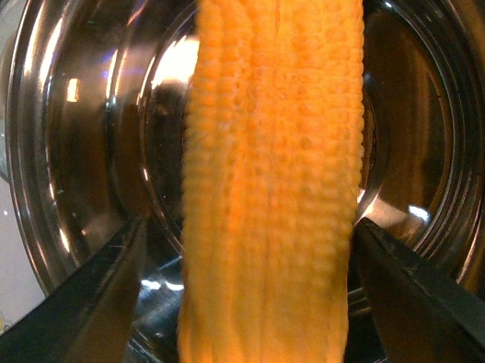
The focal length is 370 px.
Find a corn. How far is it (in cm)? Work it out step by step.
Location: (272, 153)
Edges: (186, 140), (361, 145)
Size in the image = √((361 − 186)² + (145 − 140)²) = 175 px
Real size ≈ 4.1 cm
Distance = focal length × real size ÷ size in the image = 370 × 4.1 ÷ 175 = 8.7 cm
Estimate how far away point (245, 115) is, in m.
0.08
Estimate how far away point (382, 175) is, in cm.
19.0
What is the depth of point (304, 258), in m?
0.09
